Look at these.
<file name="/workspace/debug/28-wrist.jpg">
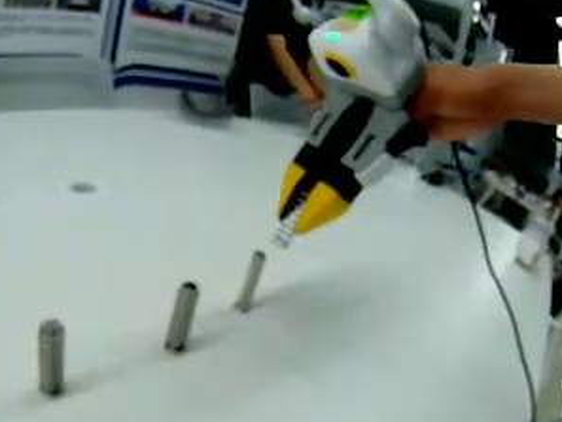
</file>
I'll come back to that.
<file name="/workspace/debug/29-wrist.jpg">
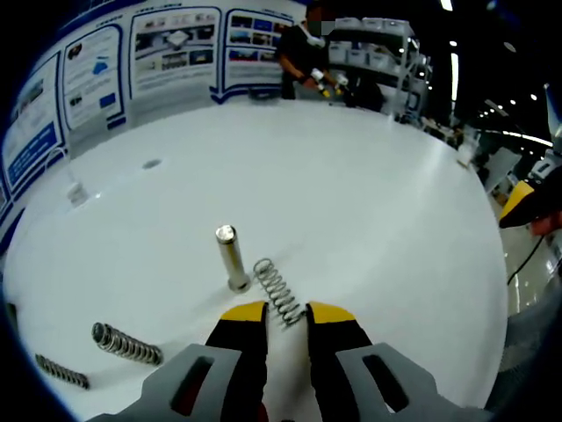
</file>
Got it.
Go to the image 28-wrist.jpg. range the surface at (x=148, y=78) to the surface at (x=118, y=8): 0.51 metres
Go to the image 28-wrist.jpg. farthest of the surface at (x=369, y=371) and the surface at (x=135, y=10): the surface at (x=135, y=10)
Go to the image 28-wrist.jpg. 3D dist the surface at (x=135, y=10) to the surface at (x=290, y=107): 1.16 metres
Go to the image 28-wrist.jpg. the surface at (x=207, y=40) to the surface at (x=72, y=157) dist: 2.20 metres
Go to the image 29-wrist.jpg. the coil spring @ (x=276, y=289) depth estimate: 0.13 metres
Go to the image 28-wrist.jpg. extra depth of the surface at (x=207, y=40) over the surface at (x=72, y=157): 1.93 metres
